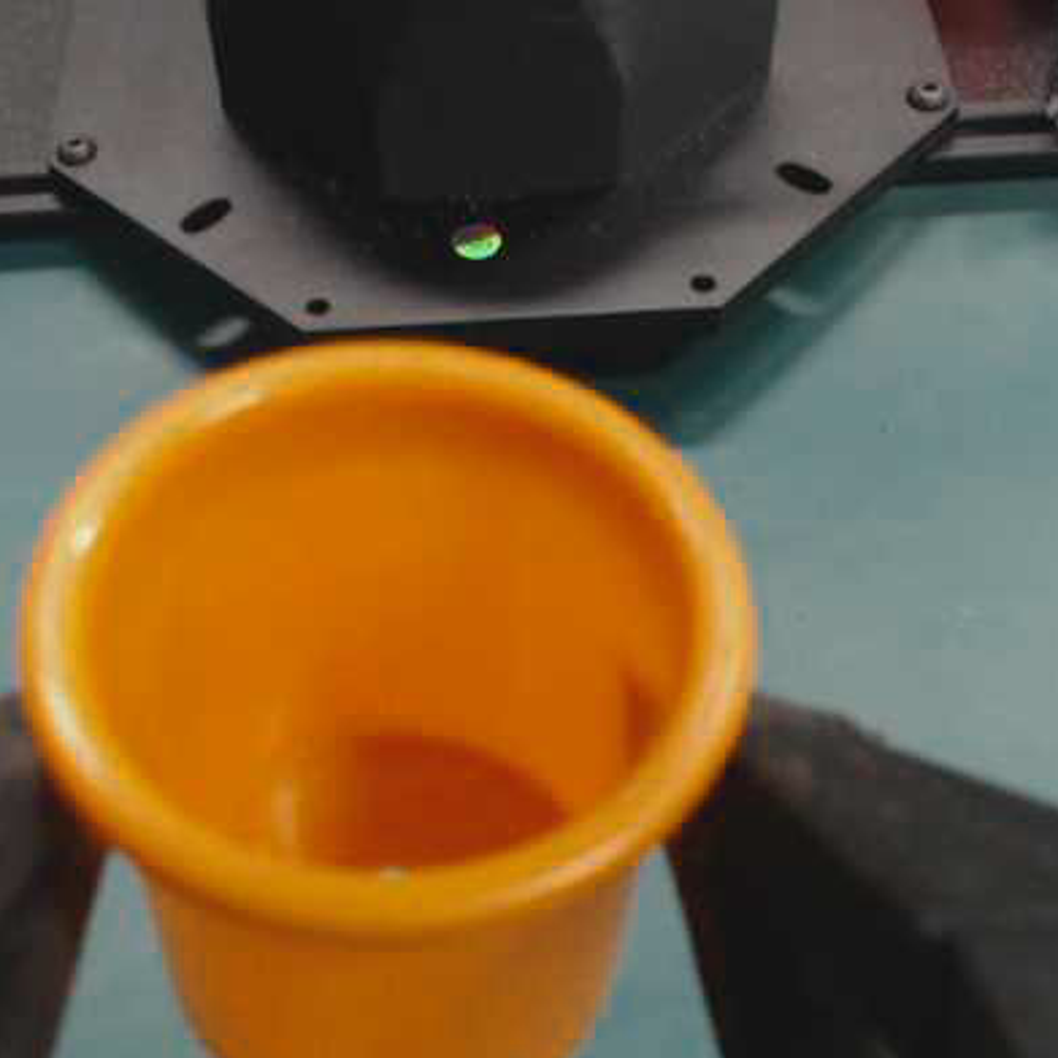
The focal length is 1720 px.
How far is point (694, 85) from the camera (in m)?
0.348
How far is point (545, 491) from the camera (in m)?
0.147
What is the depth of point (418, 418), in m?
0.147
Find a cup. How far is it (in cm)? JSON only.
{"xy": [388, 637], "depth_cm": 16.1}
